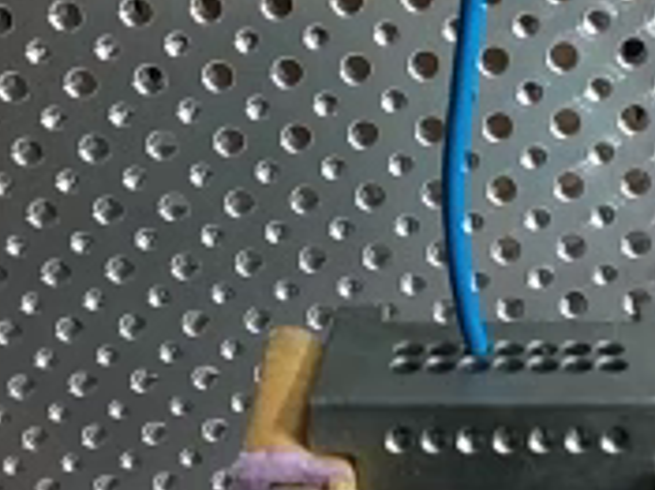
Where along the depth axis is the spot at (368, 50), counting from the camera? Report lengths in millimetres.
321 millimetres.
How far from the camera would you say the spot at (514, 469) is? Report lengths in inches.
4.8 inches.
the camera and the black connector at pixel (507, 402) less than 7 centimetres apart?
No.
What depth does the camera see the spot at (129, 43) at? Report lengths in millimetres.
332 millimetres.
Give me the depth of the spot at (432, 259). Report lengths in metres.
0.347 metres.
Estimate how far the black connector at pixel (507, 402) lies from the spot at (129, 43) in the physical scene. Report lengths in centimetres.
23.8 centimetres.
